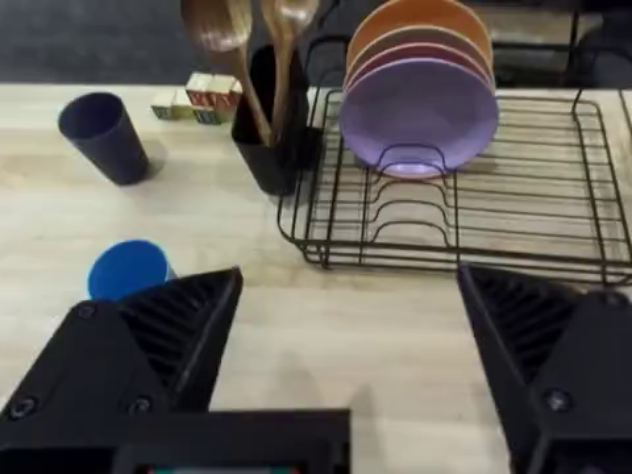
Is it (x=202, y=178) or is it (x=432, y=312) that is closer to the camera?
(x=432, y=312)

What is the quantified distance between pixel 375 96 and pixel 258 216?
0.202 m

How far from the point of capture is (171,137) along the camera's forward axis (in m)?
0.674

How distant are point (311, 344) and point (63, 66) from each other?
208.1 cm

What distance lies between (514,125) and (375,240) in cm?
26.0

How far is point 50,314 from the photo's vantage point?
56.0cm

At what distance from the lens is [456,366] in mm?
492

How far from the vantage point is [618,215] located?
1.824 feet

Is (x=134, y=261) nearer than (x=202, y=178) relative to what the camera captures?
Yes

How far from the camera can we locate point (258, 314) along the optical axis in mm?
539

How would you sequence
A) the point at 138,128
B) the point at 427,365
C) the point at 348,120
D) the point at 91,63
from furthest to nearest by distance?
the point at 91,63 > the point at 138,128 > the point at 348,120 > the point at 427,365

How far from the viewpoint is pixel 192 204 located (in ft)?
2.022

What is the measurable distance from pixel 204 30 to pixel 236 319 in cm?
30.8

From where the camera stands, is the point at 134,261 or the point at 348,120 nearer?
the point at 134,261

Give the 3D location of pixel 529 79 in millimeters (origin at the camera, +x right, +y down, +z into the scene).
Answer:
(775, -571, 1696)

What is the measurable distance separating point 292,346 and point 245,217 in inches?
6.91

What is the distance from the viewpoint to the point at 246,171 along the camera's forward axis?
25.01 inches

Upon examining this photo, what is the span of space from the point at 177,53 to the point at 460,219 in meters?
1.860

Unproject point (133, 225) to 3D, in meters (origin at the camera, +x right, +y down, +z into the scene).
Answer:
(-0.224, -0.014, 0.608)

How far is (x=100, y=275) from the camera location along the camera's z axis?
18.80 inches

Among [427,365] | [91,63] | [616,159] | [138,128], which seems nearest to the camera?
[427,365]

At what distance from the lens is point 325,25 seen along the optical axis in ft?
6.934

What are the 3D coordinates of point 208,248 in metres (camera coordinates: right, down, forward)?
(-0.128, 0.013, 0.584)
